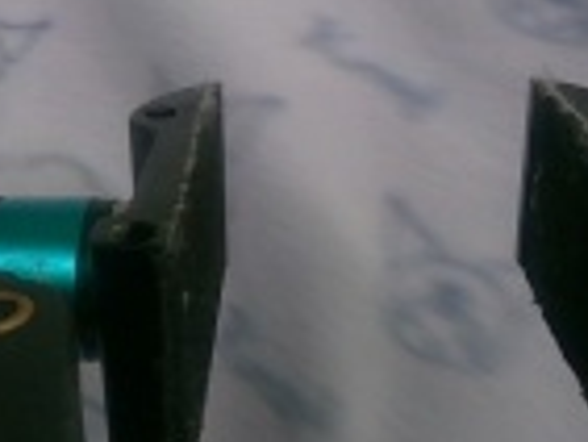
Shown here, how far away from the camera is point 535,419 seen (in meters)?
0.139

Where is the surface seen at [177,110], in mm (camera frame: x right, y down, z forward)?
(-13, -13, 102)

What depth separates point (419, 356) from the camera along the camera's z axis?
0.466 ft

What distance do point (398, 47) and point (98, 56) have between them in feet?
0.182

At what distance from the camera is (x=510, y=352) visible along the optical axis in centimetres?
14.3

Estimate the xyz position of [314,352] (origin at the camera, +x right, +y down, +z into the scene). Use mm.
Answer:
(3, 20, 142)

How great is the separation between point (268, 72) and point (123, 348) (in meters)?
0.096

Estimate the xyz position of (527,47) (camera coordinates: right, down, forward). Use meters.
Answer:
(0.044, -0.033, 0.168)

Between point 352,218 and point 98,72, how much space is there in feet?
0.174

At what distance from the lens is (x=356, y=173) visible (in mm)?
155

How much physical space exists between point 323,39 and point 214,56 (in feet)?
0.067

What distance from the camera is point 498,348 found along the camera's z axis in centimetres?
14.3

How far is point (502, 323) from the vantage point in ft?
0.476

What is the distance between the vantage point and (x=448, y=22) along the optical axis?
0.558ft

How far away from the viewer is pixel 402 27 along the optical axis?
0.555ft

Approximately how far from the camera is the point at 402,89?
163mm
